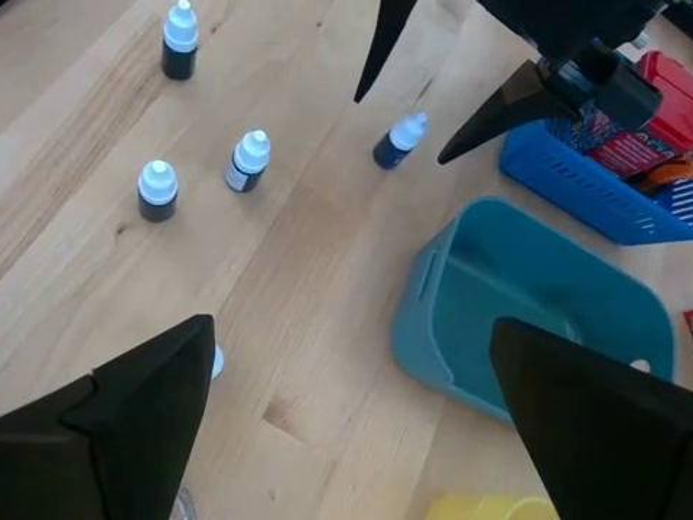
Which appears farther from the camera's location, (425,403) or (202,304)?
(425,403)

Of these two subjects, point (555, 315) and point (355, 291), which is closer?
point (355, 291)

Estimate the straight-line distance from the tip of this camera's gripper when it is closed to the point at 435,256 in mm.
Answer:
154

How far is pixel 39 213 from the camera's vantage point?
0.221 meters

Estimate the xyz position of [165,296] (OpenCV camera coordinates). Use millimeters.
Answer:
(-93, 19, 234)

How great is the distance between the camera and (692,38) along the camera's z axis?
511 millimetres

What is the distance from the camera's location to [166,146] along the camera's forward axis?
0.843 ft

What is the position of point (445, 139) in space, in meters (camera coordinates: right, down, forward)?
(0.070, -0.086, 0.340)

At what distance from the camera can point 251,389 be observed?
0.783 feet

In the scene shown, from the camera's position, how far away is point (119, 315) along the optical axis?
22.3 centimetres

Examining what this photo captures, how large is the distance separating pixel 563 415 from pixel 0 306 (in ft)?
0.756

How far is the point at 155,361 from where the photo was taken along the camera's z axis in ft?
0.254

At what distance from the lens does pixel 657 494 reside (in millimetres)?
65

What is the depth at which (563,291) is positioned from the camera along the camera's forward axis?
0.309m

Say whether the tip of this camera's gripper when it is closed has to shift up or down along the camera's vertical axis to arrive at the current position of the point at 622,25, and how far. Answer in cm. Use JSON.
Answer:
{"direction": "up", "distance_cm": 10.3}

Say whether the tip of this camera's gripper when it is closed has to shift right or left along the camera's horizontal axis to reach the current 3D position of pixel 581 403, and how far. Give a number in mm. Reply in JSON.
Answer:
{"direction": "right", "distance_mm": 35}

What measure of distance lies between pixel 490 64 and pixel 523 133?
97mm

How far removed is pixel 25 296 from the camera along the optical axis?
209 mm

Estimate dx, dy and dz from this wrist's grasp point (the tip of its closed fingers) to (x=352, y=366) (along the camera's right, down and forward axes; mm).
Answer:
(0, 41, 154)

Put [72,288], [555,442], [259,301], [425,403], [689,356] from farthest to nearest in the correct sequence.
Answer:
[689,356]
[425,403]
[259,301]
[72,288]
[555,442]

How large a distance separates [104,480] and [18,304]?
0.625 feet

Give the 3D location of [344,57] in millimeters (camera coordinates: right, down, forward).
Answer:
(-2, -141, 325)

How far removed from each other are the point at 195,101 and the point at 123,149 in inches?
2.08

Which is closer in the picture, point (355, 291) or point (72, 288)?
point (72, 288)

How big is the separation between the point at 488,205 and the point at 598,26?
0.102 meters

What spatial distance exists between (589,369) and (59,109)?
26.9 cm

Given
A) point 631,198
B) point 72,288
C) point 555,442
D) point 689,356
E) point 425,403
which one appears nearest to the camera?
point 555,442
